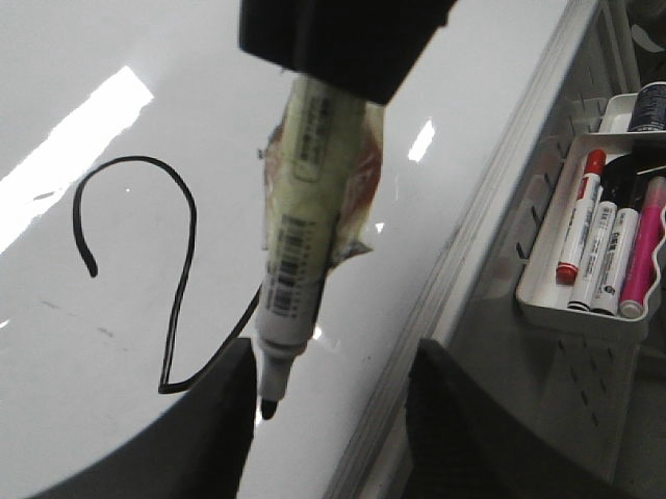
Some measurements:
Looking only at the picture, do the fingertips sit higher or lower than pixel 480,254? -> lower
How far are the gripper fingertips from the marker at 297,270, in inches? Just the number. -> 1.0
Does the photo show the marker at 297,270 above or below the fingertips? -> above
